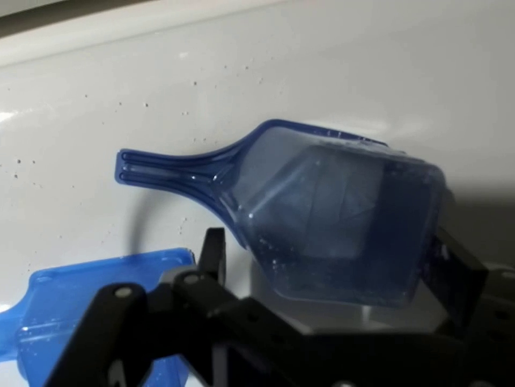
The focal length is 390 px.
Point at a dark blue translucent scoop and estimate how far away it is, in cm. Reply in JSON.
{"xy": [335, 199], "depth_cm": 12.5}
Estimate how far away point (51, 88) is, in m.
0.172
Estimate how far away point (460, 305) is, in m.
0.131
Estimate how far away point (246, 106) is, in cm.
18.5
